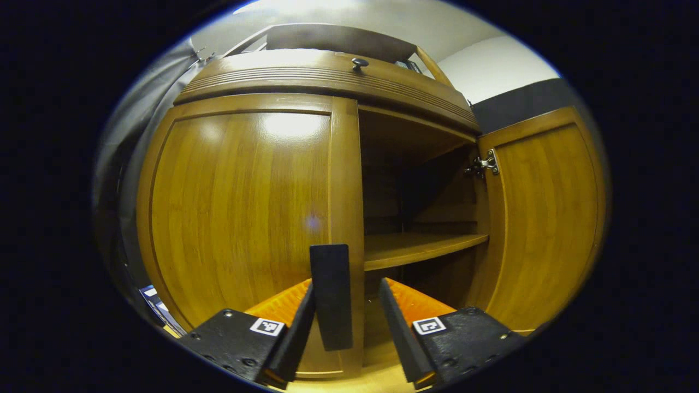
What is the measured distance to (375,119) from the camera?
21.7 cm

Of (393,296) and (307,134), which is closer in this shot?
(393,296)

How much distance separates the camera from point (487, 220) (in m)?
0.255

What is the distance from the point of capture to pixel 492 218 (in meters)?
0.241

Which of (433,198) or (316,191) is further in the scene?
(433,198)

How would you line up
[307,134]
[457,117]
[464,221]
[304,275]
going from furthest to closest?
[464,221], [457,117], [307,134], [304,275]

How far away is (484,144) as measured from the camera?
0.247m

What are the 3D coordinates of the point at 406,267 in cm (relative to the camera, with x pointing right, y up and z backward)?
(19.5, -26.0, -53.0)

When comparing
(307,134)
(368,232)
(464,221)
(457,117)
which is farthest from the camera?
(368,232)

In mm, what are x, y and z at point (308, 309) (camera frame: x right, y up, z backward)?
(-27, -83, -93)

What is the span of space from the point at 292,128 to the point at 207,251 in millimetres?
154

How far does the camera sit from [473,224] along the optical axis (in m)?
0.289

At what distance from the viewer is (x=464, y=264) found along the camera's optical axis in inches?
11.79

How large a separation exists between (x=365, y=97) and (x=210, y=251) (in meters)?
0.255

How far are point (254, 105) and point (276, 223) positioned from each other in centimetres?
14.1

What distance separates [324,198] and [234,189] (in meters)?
0.081

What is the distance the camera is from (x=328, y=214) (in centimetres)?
14.9

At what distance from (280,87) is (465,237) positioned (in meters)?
0.398

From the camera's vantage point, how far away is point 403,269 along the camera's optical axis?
0.541 meters

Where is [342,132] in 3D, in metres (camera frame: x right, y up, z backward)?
(-0.006, 0.077, -0.166)

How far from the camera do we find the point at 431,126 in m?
0.226

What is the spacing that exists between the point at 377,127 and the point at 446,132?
121 mm

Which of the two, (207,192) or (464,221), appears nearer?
(207,192)
